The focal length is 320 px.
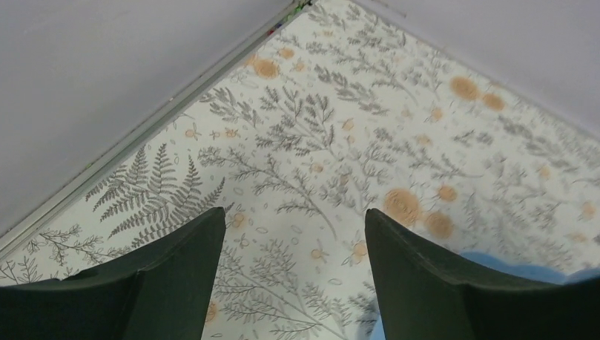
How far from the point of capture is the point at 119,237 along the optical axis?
0.273 m

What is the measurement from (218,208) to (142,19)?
24.3 cm

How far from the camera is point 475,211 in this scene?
330 millimetres

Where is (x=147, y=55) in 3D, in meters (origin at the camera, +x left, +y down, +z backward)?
(0.155, -0.116, -0.324)

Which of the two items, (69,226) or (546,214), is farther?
(546,214)

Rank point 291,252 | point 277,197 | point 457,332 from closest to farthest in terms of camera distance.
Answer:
point 457,332, point 291,252, point 277,197

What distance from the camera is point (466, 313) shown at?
0.199 feet

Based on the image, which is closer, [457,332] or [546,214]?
[457,332]

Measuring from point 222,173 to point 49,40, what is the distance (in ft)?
0.553

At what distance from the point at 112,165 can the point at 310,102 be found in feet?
0.737

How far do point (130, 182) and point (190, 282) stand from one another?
23.2 centimetres

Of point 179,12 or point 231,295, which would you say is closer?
point 231,295

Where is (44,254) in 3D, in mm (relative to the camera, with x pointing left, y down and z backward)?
(210, 69, -259)

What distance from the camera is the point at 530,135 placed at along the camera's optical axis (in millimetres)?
391

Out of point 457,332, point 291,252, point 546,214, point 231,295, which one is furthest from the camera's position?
point 546,214

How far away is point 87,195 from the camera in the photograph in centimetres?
28.7

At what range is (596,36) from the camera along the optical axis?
0.349 m

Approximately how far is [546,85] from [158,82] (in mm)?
482

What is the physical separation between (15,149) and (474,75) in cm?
51.4

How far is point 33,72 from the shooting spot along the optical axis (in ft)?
0.794

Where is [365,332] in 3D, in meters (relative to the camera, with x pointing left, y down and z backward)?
(-0.054, 0.135, -0.262)

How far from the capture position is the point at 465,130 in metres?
0.380

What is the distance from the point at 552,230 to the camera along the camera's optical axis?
33.2 cm
